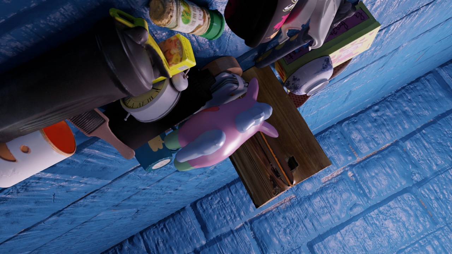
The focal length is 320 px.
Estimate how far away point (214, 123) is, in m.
0.50
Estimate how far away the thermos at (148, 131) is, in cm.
56.2
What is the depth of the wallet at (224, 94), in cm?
65.5
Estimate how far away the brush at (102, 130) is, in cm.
51.6
